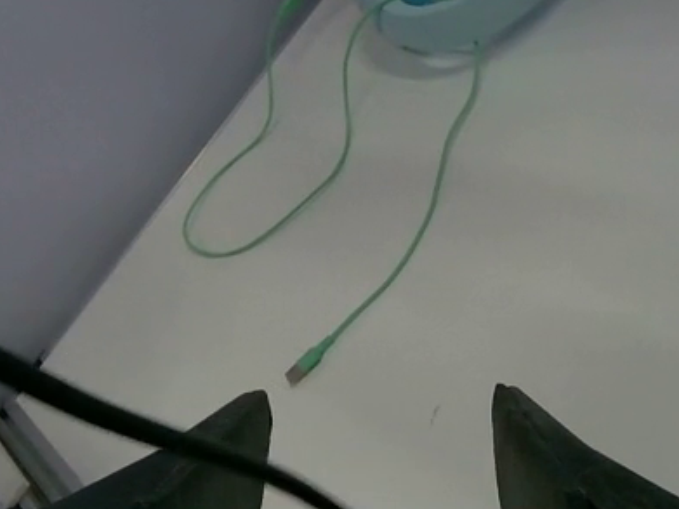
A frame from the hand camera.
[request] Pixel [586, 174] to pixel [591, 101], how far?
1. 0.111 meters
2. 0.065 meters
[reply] 2. 0.065 meters
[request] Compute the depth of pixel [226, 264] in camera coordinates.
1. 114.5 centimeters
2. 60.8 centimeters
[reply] 2. 60.8 centimeters
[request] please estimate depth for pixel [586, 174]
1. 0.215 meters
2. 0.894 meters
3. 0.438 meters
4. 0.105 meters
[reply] 3. 0.438 meters
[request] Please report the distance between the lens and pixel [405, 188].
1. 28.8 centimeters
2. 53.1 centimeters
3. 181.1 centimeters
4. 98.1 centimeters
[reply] 2. 53.1 centimeters
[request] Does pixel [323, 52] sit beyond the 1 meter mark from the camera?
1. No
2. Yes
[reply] 1. No
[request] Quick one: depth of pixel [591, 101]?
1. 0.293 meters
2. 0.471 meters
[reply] 2. 0.471 meters
